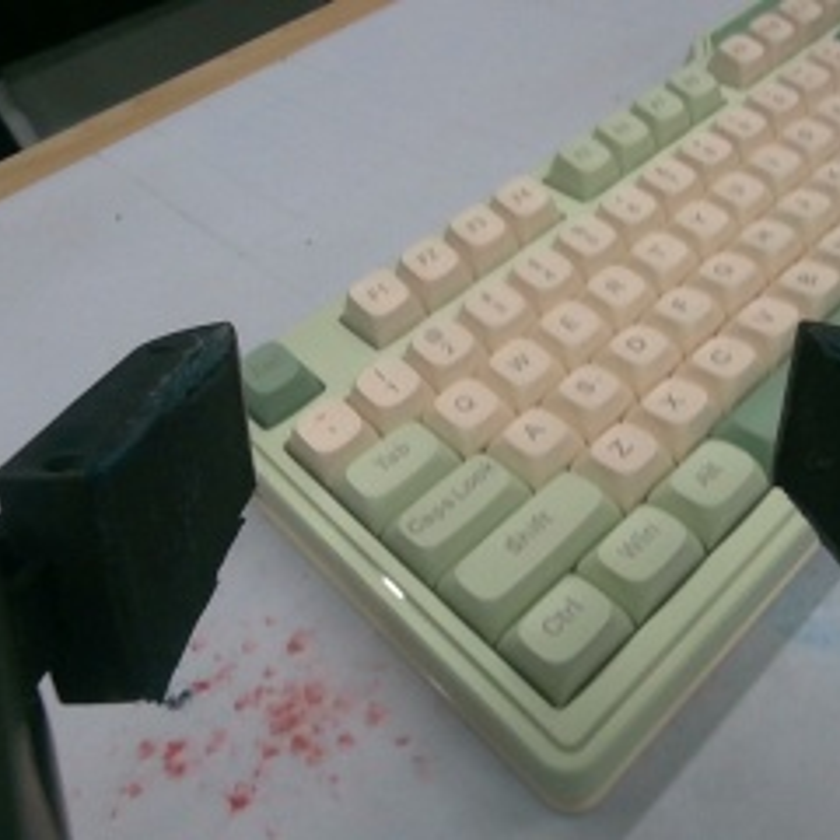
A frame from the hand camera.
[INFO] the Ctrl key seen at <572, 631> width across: 0.9 in
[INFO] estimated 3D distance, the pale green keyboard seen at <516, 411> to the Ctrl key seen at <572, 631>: 2.4 in
